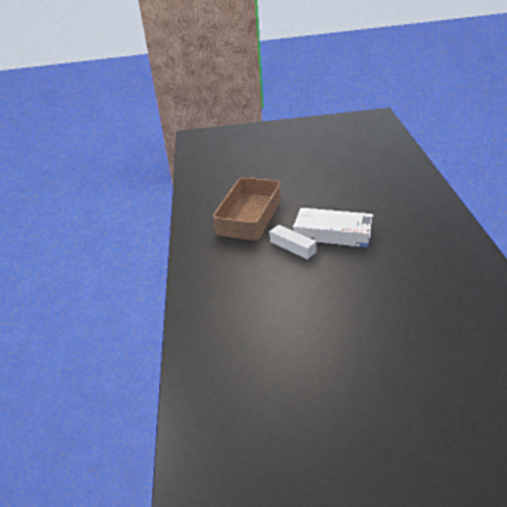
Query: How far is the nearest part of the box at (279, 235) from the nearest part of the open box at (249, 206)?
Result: about 2.3 centimetres
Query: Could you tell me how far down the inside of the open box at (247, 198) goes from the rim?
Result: about 3.4 centimetres
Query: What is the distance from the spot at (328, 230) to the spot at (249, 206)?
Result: about 18.4 centimetres
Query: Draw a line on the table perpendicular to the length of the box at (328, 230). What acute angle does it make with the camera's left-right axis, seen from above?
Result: about 72°
